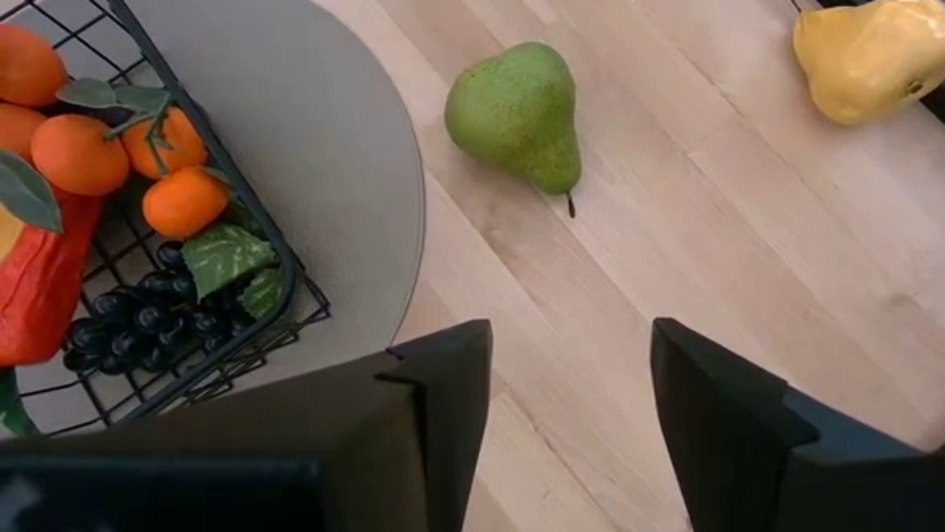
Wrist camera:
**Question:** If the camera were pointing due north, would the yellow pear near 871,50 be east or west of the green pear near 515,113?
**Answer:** east

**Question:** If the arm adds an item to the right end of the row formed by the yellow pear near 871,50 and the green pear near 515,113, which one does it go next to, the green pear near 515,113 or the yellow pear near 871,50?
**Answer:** the yellow pear

